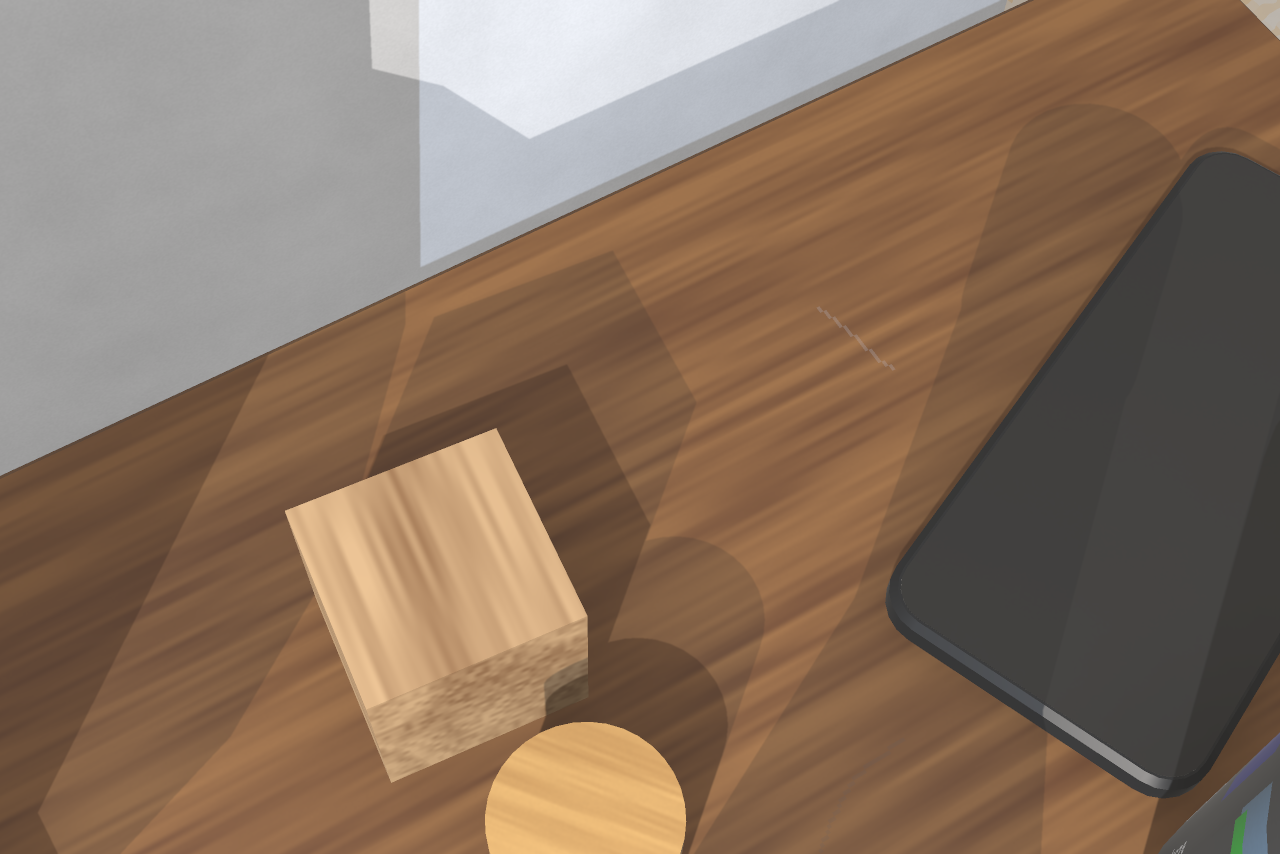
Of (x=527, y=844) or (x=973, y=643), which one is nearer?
(x=527, y=844)

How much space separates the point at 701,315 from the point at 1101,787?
12.7 centimetres

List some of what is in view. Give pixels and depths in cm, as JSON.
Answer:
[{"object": "cube", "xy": [444, 602], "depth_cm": 29.7}]

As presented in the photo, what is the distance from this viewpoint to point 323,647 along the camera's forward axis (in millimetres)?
336

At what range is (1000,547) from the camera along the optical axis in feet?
1.116

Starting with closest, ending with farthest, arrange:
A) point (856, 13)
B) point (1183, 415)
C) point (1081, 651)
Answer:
point (1081, 651) < point (1183, 415) < point (856, 13)

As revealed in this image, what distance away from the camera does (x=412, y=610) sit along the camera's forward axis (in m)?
0.297

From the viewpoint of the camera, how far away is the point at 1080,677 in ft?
1.074

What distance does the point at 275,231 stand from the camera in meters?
0.431

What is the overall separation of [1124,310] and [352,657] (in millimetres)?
180

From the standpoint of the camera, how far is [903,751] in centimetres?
32.8

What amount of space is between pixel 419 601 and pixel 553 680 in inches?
1.30

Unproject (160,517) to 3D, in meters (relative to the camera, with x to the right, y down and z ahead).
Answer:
(-0.096, 0.018, 0.348)

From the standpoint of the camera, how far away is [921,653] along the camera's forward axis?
33.8cm

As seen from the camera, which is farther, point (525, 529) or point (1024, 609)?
point (1024, 609)

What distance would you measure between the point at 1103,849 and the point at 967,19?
0.290m

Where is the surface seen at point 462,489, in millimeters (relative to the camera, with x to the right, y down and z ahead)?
(-31, 11, 308)

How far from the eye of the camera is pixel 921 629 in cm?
33.2
